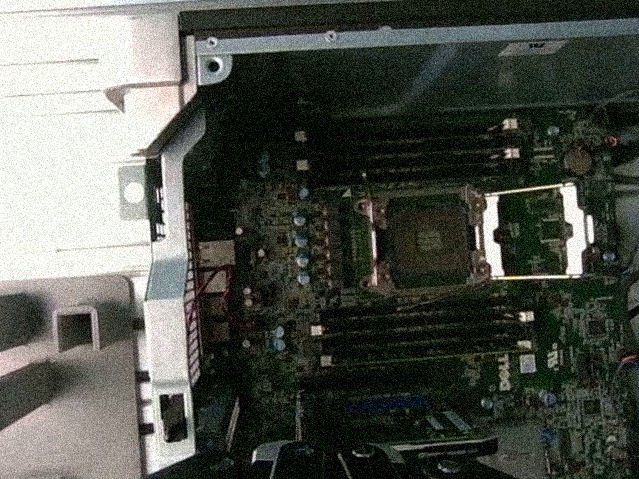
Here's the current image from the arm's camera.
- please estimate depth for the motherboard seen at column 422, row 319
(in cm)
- 35.8 cm
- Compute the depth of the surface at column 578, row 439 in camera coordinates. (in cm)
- 36.6 cm
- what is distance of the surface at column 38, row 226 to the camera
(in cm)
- 36.0 cm
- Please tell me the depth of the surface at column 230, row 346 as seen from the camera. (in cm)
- 34.4 cm
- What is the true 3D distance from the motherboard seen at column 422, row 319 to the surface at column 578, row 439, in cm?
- 14.7 cm
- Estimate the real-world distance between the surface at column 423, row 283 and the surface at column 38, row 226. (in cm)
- 28.9 cm
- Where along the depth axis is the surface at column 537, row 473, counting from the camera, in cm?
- 35.9 cm
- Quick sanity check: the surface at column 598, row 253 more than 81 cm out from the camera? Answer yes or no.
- No
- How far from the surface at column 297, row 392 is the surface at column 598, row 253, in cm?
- 23.7 cm
